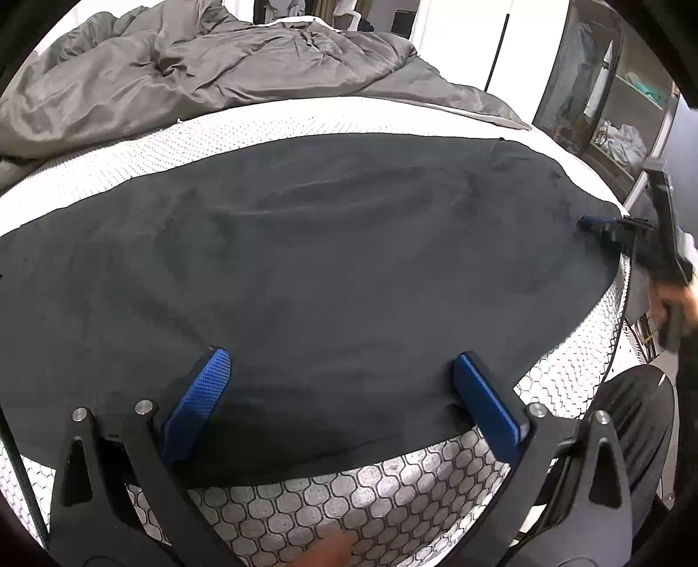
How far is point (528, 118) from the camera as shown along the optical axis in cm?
150.7

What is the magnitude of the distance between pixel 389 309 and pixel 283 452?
8.5 cm

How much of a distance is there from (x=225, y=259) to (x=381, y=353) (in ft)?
0.313

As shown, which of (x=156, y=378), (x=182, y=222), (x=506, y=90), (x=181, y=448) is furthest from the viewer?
(x=506, y=90)

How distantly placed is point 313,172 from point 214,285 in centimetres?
11.1

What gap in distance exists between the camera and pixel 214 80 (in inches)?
13.06

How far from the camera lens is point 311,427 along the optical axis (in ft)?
0.330

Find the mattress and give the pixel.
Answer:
(371, 493)

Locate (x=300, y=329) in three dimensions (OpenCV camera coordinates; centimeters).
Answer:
(-1.9, 2.3, 12.3)

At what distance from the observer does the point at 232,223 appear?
152mm

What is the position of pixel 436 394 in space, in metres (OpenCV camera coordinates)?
(0.044, 0.052, 0.111)

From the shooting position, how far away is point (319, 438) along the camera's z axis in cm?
9.8

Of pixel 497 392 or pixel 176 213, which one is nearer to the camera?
pixel 497 392

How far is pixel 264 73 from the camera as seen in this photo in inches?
14.13

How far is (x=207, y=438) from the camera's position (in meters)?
0.091

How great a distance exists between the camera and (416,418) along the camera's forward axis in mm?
106

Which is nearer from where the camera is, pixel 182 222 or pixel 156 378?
pixel 156 378

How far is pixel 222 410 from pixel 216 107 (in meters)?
0.437
